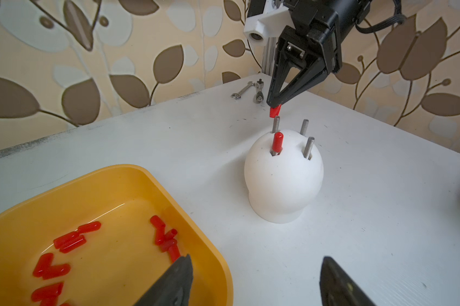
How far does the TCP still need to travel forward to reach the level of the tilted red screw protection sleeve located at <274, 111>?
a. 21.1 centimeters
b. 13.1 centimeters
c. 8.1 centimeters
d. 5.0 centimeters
a. 21.1 centimeters
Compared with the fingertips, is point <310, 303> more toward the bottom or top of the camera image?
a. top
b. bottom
b. bottom
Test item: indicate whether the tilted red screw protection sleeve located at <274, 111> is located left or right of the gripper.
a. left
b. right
b. right
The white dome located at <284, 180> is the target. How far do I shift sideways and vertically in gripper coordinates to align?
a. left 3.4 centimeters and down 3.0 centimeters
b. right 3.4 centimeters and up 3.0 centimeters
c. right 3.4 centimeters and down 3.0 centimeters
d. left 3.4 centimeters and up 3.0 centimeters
c. right 3.4 centimeters and down 3.0 centimeters
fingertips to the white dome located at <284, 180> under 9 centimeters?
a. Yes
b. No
b. No
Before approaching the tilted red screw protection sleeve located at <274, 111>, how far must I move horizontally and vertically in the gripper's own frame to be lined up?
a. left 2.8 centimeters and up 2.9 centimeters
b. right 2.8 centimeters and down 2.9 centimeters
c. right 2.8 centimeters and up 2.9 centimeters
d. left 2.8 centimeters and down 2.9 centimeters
c. right 2.8 centimeters and up 2.9 centimeters
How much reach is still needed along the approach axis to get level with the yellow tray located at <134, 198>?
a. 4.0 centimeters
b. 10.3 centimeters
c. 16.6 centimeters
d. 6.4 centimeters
c. 16.6 centimeters
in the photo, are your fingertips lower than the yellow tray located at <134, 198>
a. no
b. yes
b. yes
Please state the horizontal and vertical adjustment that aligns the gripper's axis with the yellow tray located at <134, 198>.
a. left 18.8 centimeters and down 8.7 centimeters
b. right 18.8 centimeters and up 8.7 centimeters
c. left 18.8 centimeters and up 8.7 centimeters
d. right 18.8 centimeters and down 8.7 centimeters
a. left 18.8 centimeters and down 8.7 centimeters
